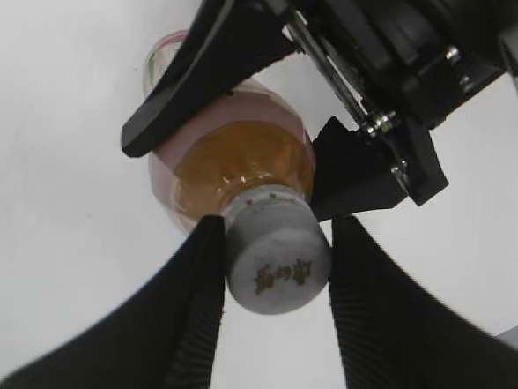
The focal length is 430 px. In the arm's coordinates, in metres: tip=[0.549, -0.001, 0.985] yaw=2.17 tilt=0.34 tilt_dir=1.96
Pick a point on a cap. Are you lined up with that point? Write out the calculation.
Cap: at (277, 265)
Spot straight below the gripper: (279, 252)
Error right in the picture ~ -0.004 m
Error up in the picture ~ 0.004 m
Picture right, in the arm's axes = (cos(yaw), sin(yaw)) = (cos(2.17), sin(2.17)) = (-0.564, 0.826)
Picture up, in the arm's axes = (-sin(yaw), cos(yaw)) = (-0.826, -0.564)
Move = error right * picture right + error up * picture up = -0.004 * (-0.564, 0.826) + 0.004 * (-0.826, -0.564) = (-0.001, -0.006) m
Goal = tip + move = (0.549, -0.001) + (-0.001, -0.006) = (0.548, -0.007) m
Distance to move = sqrt((-0.001)**2 + (-0.006)**2) = 0.006 m
Lined up (within 0.02 m)? 0.006 < 0.02, so yes
